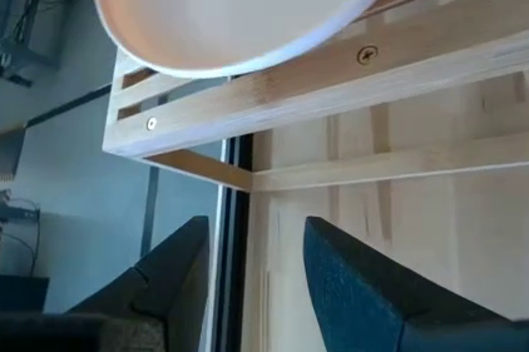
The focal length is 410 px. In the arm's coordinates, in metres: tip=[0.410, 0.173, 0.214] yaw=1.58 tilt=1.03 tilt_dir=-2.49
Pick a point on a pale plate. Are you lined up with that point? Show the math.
Pale plate: at (219, 4)
Spot straight below the gripper: (491, 293)
Error right in the picture ≈ -0.045 m
Error up in the picture ≈ 0.132 m
Picture right, in the arm's axes = (cos(yaw), sin(yaw)) = (cos(1.58), sin(1.58)) = (-0.009, 1.000)
Picture up, in the arm's axes = (-sin(yaw), cos(yaw)) = (-1.000, -0.009)
Move = error right × picture right + error up × picture up = -0.045 × (-0.009, 1.000) + 0.132 × (-1.000, -0.009) = (-0.132, -0.046) m
Goal = tip + move = (0.410, 0.173) + (-0.132, -0.046) = (0.278, 0.127) m
Length of the move = √((-0.132)² + (-0.046)²) = 0.140 m
Lined up (within 0.02 m)? 0.140 ≥ 0.02, so no
